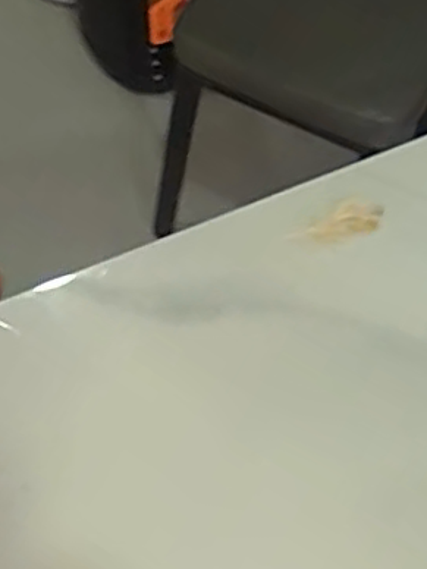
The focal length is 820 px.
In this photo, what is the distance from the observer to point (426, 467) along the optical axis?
1.392ft

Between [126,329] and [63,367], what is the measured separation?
0.039 meters

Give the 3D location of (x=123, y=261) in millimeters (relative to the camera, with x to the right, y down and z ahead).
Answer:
(-50, -13, 460)

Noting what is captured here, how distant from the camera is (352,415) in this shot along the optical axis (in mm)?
433

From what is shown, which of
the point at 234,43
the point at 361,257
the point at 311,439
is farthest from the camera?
the point at 234,43

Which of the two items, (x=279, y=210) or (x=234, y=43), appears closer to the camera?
(x=279, y=210)

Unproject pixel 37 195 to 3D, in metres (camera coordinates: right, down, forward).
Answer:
(-0.374, -0.189, 1.728)

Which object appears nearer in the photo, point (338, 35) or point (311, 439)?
point (311, 439)

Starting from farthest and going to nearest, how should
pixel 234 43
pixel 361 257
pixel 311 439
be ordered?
pixel 234 43, pixel 361 257, pixel 311 439

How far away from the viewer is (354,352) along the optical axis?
1.460 feet

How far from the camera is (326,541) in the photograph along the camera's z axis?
415 millimetres

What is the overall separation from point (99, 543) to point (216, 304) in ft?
0.449

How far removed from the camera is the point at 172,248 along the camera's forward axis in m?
0.467

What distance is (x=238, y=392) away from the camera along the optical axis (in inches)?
17.28

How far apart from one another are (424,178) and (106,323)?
212mm

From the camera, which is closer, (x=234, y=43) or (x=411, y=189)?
(x=411, y=189)

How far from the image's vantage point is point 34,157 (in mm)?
1718

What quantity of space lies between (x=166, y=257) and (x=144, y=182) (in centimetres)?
121.7

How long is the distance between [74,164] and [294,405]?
4.412 ft

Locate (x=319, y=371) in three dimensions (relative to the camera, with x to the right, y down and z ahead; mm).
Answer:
(55, 46, 441)

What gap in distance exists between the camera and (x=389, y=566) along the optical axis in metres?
0.409

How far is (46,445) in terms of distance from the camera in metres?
0.433

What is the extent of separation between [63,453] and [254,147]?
0.916 m
